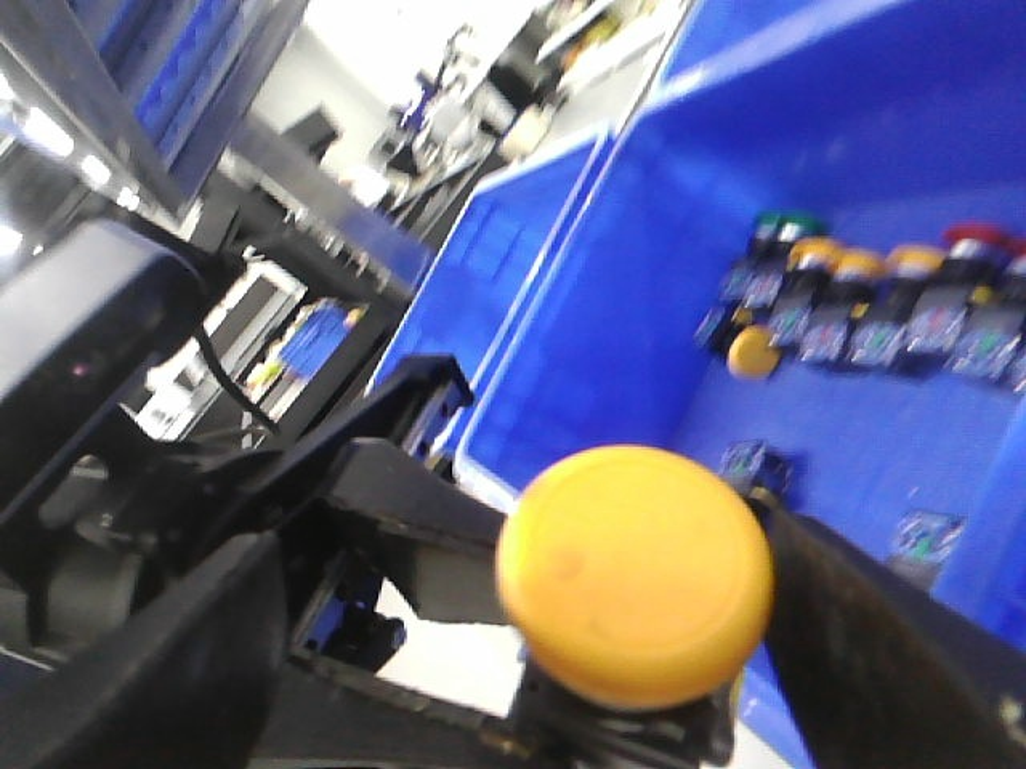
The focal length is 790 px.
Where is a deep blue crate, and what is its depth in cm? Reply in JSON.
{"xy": [472, 300], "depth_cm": 102.9}
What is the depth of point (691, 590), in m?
0.102
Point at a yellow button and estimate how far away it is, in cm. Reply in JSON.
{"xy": [754, 359], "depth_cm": 57.0}
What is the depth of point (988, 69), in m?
0.393
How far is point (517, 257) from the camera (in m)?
1.041
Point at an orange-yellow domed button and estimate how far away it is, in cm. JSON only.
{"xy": [635, 567], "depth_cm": 10.5}
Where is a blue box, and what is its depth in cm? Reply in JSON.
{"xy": [874, 119], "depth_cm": 47.6}
